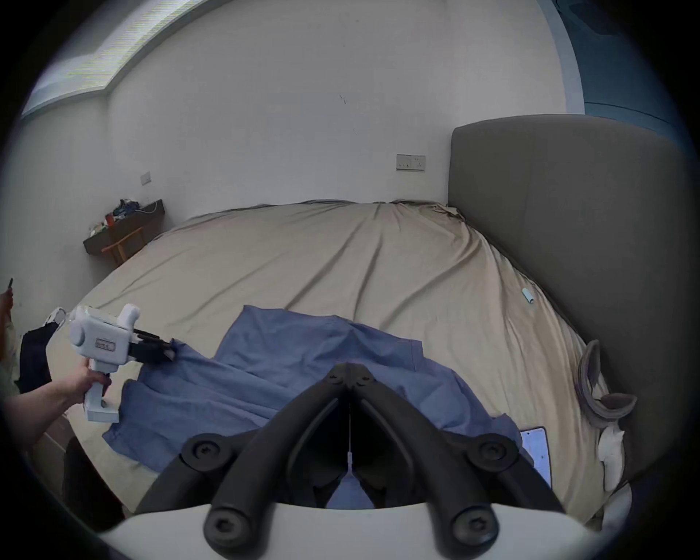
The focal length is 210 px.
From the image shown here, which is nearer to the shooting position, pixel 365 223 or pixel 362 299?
pixel 362 299

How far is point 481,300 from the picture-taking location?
0.42m

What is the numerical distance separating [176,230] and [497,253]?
1784 mm

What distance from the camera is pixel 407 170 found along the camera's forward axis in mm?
1110

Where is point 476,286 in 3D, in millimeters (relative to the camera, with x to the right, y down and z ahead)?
(324, 16, 468)

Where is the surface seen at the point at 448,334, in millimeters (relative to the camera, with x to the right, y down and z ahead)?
(185, 100, 354)

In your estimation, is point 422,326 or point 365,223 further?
point 365,223

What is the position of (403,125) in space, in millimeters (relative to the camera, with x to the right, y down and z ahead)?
(307, -897, 956)

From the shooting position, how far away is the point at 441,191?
3.814 ft

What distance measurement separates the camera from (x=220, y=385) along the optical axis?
10.30 inches

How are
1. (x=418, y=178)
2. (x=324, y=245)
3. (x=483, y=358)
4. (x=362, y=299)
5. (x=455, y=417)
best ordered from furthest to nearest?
(x=418, y=178), (x=324, y=245), (x=362, y=299), (x=483, y=358), (x=455, y=417)

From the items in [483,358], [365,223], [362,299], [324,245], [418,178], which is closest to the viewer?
[483,358]

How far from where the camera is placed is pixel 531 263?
46.3 centimetres

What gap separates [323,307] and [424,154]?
44.56 inches

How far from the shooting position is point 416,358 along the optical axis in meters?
0.31

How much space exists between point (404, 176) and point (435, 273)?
87.6 centimetres

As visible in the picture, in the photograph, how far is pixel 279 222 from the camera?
94.3 centimetres

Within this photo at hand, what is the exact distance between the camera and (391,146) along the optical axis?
40.91 inches

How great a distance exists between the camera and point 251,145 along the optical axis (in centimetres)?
104.8

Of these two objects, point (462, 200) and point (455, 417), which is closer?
point (455, 417)

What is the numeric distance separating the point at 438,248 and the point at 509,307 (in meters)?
0.32

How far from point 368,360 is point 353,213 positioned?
2.746ft

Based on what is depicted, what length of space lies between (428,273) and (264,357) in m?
0.43
